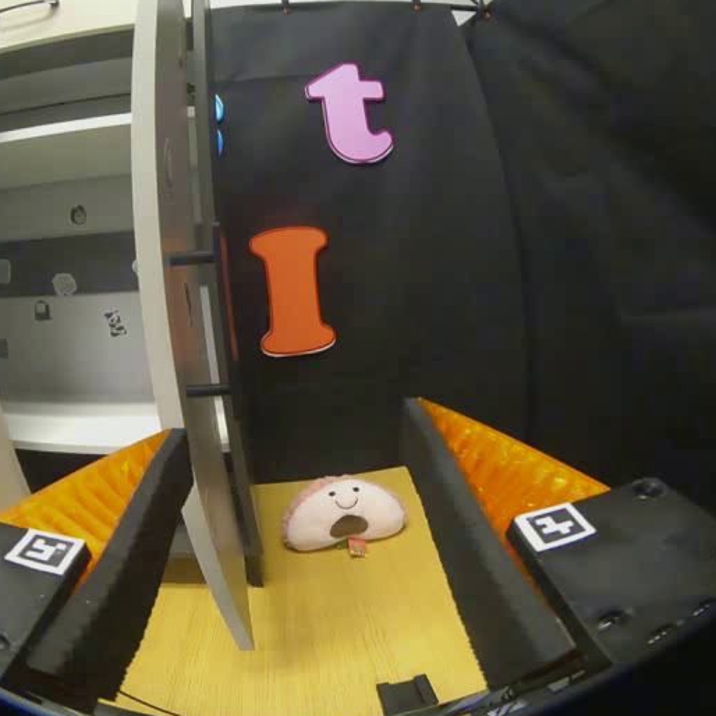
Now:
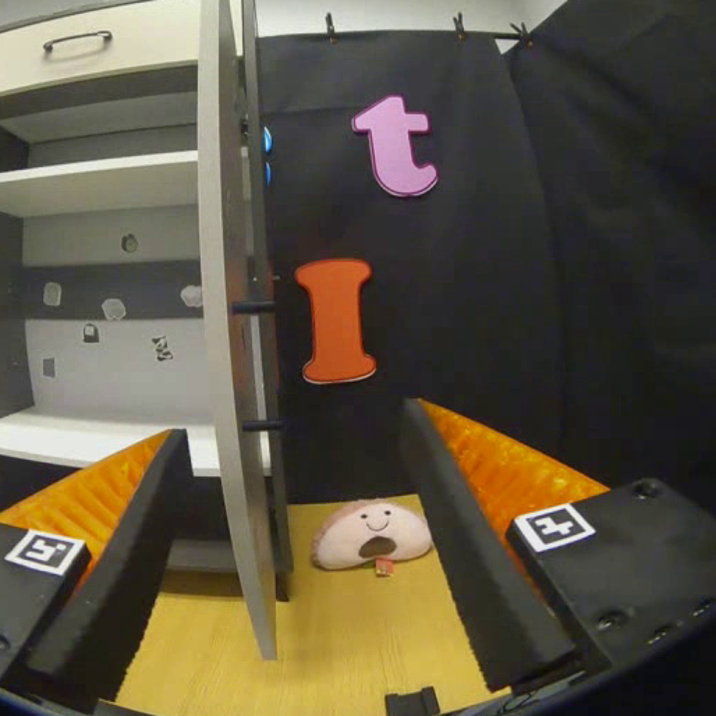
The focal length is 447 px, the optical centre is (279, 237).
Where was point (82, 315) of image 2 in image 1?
[33, 292]
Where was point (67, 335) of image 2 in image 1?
[19, 313]
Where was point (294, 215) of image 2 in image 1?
[246, 182]
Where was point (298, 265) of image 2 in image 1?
[253, 234]
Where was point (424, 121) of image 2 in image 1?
[378, 89]
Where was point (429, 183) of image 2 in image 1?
[384, 149]
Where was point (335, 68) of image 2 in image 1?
[288, 38]
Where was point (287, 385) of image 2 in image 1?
[245, 358]
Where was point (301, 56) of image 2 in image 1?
[254, 26]
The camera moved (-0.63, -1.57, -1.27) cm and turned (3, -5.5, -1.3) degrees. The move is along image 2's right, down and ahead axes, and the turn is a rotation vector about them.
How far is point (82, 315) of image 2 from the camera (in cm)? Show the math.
Match in image 1: (33, 292)
Lens distortion: too large to triangulate
Depth ≈ 52.2 cm
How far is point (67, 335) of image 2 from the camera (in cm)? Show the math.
Match in image 1: (19, 313)
Lens distortion: too large to triangulate
Depth ≈ 51.8 cm
